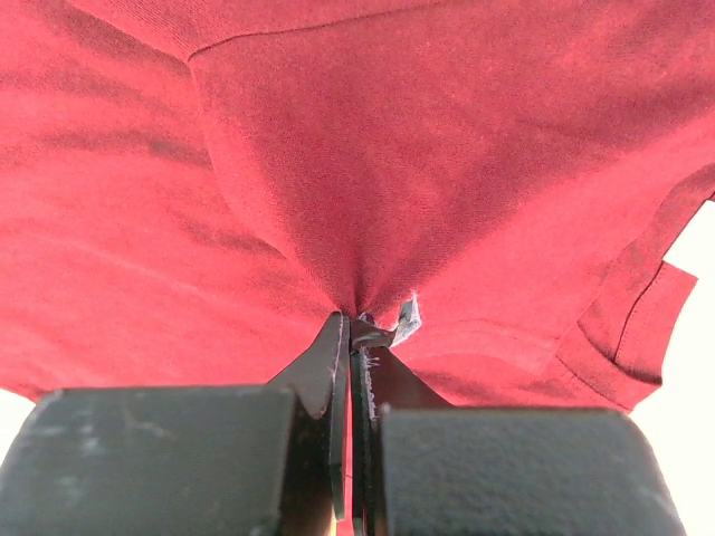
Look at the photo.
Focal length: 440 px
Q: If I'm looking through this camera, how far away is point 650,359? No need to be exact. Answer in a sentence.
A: The estimated depth of point 650,359 from the camera is 9in.
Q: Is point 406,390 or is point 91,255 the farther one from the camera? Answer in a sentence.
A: Ranking point 406,390 and point 91,255 by depth, the farther comes out as point 91,255.
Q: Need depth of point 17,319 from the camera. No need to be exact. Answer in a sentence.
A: The distance from the camera to point 17,319 comes out to 9in.
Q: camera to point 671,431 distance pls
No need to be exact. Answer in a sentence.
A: The distance between the lens and point 671,431 is 10in.
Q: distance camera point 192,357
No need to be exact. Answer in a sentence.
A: The image puts point 192,357 at a depth of 10in.
